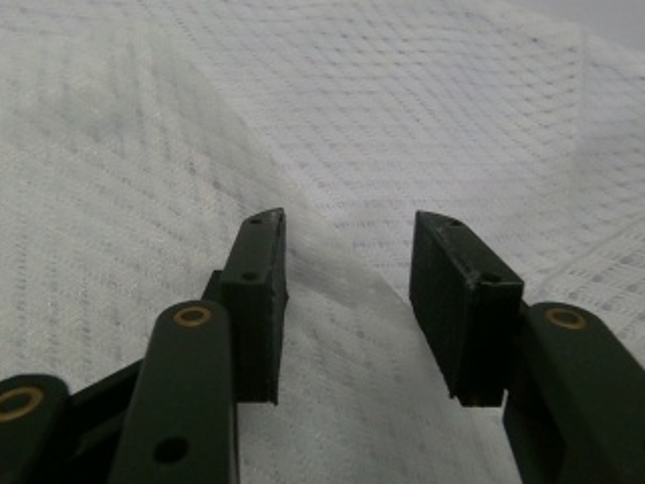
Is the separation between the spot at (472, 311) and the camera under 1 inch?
No
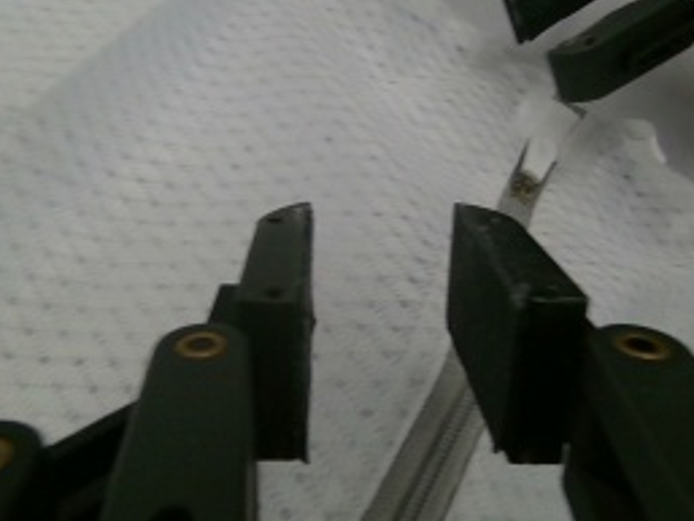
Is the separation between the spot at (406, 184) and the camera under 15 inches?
Yes
